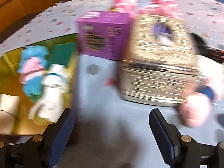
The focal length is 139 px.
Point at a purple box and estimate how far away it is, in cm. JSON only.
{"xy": [103, 34], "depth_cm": 29.5}
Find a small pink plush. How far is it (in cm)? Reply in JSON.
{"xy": [195, 109], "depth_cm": 18.9}
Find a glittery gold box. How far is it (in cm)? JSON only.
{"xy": [159, 62], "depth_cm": 18.1}
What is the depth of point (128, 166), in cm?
17.3
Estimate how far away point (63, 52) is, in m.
0.338
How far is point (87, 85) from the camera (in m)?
0.295
